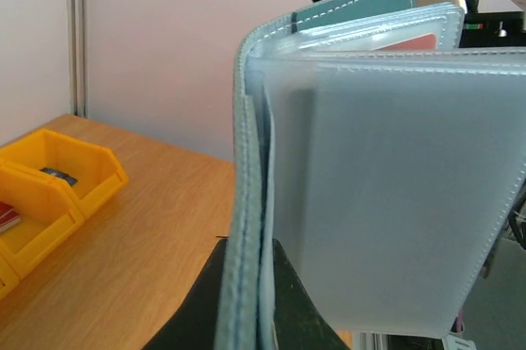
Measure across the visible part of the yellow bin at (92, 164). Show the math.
True size ≈ 18.4 cm
Edge pixels: (22, 138), (114, 193)
Size in the image = √((114 − 22)² + (193 − 138)²) = 107 px
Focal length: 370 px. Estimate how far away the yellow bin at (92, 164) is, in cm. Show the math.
Distance from the camera = focal length × true size / size in the image = 370 × 18.4 / 107 = 63.6 cm
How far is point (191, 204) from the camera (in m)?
0.664
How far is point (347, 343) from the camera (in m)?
0.470
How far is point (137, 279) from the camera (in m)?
0.503
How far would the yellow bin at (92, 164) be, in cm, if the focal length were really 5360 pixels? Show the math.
Distance from the camera = focal length × true size / size in the image = 5360 × 18.4 / 107 = 921.7 cm
